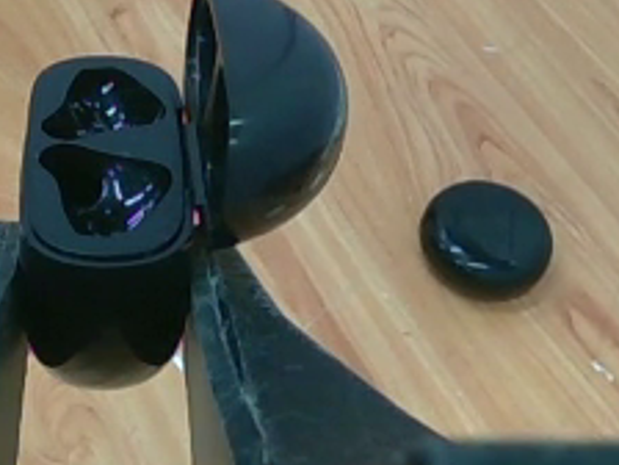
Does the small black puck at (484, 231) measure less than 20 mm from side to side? nope
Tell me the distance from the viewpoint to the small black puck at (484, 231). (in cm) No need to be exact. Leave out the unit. 40
